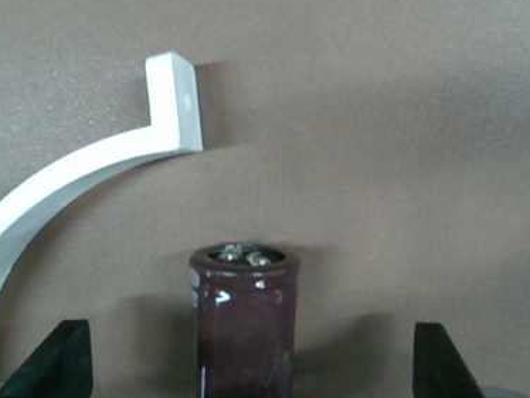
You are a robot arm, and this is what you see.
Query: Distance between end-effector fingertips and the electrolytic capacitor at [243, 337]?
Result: Roughly 2.8 cm.
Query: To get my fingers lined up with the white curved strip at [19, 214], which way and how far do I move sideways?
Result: Left 5.8 cm.
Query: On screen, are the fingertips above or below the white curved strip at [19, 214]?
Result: Below.
